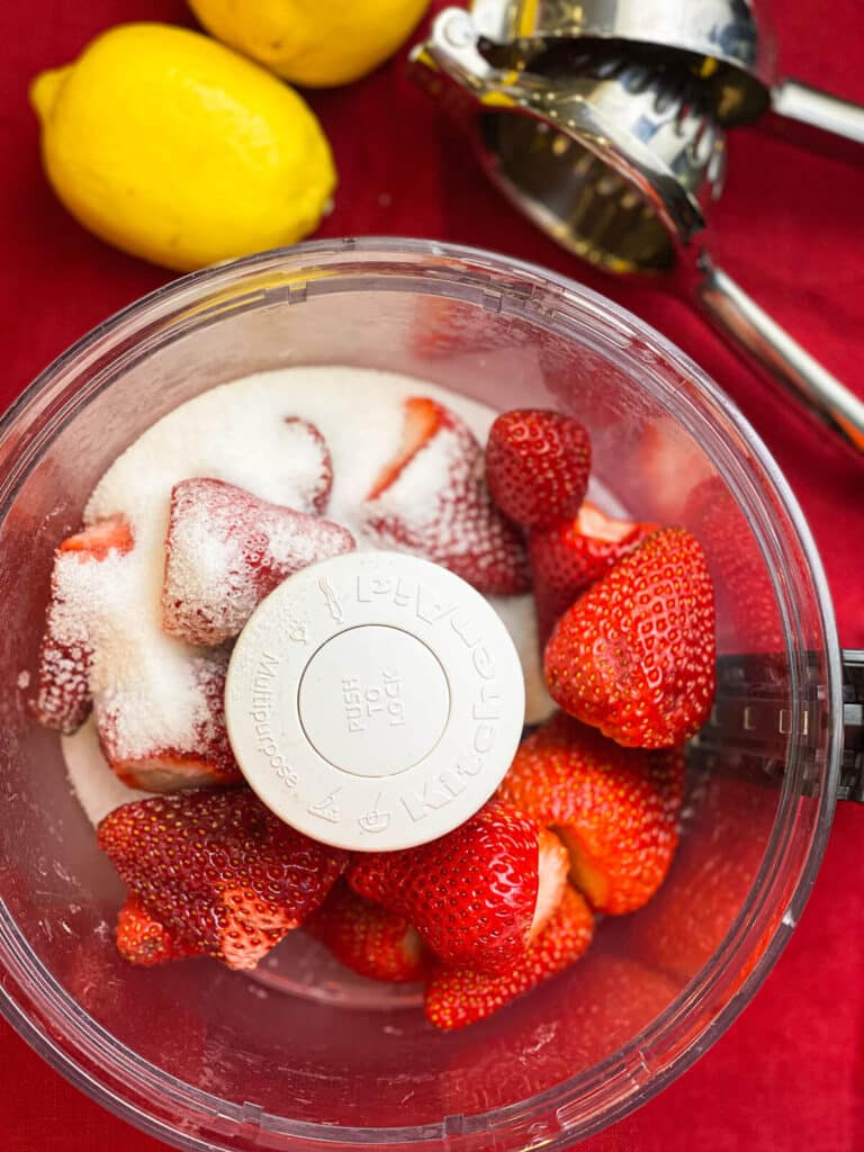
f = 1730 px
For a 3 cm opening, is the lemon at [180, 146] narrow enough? No
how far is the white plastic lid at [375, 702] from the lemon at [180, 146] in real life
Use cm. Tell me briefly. Looks like 15 cm.
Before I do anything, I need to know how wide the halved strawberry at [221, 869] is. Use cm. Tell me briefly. Roughly 4 cm.
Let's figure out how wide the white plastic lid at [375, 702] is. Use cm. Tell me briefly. Approximately 7 cm.
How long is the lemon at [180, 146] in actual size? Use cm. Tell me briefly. Around 8 cm, longest side.
